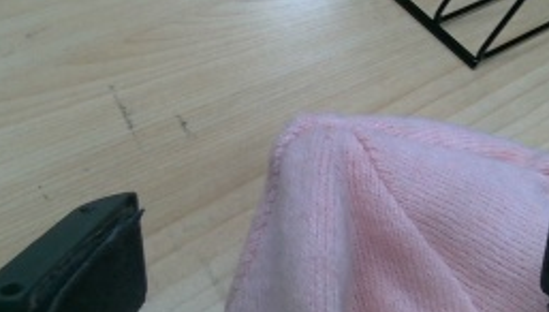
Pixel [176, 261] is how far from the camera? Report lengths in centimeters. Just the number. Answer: 17.4
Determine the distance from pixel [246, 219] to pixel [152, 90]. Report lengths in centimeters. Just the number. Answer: 8.2
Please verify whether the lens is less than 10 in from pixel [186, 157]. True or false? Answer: True.
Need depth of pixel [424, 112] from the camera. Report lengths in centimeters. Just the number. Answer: 21.7
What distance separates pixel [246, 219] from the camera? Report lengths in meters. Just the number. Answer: 0.184
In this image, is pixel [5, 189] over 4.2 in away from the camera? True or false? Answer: True.
